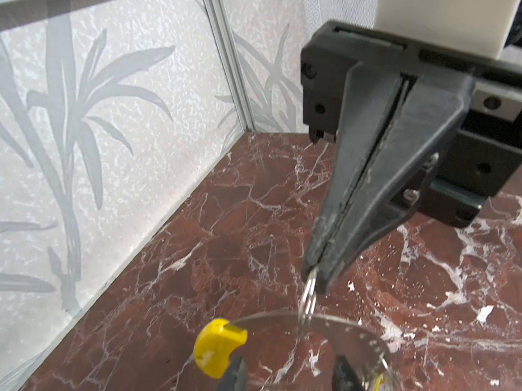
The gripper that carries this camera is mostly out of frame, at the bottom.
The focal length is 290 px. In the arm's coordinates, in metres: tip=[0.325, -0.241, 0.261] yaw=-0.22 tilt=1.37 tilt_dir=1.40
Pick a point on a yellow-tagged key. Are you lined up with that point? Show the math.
Yellow-tagged key: pixel (220, 336)
Where the gripper would land if it went straight down: below the picture
Error right in the picture ≈ -0.033 m
Error up in the picture ≈ 0.024 m
Picture right, in the arm's axes = (cos(yaw), sin(yaw)) = (cos(-0.22), sin(-0.22)) = (0.976, -0.218)
Picture up, in the arm's axes = (-sin(yaw), cos(yaw)) = (0.218, 0.976)
Move = error right × picture right + error up × picture up = -0.033 × (0.976, -0.218) + 0.024 × (0.218, 0.976) = (-0.027, 0.031) m
Goal = tip + move = (0.325, -0.241) + (-0.027, 0.031) = (0.298, -0.210) m
Distance to move = √((-0.027)² + 0.031²) = 0.041 m
Lined up (within 0.02 m)? 0.041 ≥ 0.02, so no
